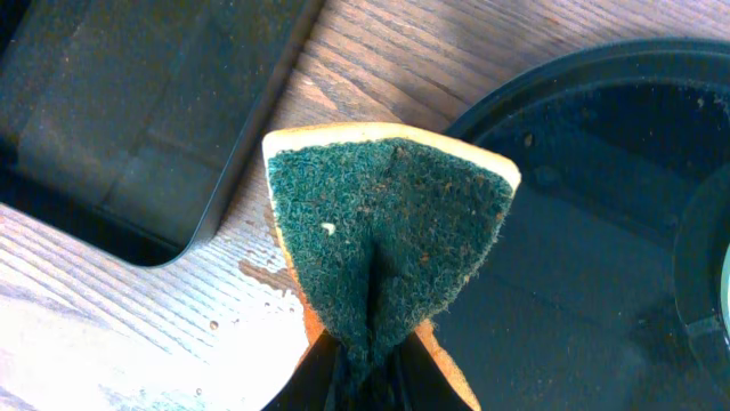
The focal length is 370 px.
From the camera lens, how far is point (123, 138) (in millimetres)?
231

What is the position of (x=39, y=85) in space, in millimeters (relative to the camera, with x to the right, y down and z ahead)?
(-209, -77, 233)

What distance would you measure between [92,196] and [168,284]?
0.073m

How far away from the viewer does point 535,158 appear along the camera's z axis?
22.5 centimetres

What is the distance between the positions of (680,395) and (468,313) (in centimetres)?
13.1

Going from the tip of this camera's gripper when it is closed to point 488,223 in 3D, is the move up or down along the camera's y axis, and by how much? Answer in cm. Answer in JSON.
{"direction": "up", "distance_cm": 3.0}

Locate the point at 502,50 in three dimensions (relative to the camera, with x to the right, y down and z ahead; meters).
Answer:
(0.086, -0.099, 0.234)

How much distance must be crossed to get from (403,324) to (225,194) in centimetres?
17.1

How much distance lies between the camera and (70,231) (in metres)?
0.194

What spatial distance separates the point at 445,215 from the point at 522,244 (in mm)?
170

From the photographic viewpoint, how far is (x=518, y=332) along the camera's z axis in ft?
0.721

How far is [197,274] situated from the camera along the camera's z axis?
0.746ft

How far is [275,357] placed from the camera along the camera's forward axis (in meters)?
0.224

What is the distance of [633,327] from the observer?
218mm

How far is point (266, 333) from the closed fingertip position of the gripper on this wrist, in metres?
0.150

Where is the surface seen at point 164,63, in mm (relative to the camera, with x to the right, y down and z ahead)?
(-129, -91, 234)

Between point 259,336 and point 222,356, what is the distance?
2.6cm

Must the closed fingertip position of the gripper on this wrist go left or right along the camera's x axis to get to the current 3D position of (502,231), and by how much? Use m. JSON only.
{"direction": "right", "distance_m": 0.082}

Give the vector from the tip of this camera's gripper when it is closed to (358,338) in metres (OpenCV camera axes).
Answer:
(-0.001, -0.007, -0.021)

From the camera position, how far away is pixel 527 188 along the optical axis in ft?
0.735

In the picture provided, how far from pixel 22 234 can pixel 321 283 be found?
26.0 centimetres

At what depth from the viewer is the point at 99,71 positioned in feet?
0.767
